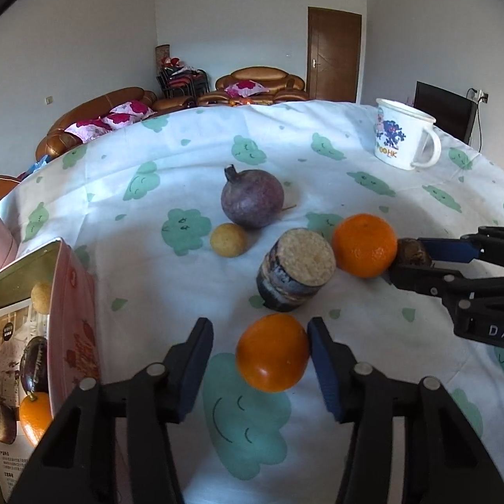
(1) Which direction, left or right, is a sideways-moving arm going if it passes over the purple fruit at (251, 199) before the white mug at (404, 128)?
Solution: right
(2) If the wrist camera rolled 180 degrees about its lens axis, on which side of the white mug at (404, 128) would the orange at (273, 347) appear, right or left?
Solution: right
